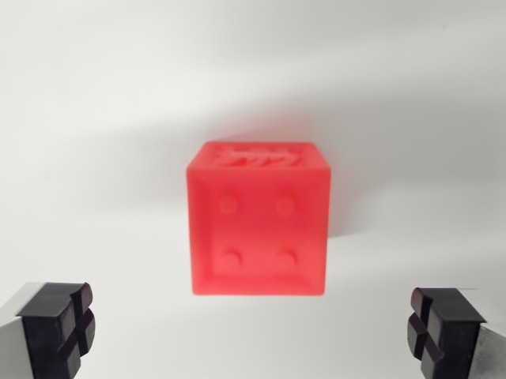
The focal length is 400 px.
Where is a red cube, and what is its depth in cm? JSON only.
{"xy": [258, 195], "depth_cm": 14.8}
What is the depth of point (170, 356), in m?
0.231
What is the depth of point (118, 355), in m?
0.231
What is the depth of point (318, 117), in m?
0.190
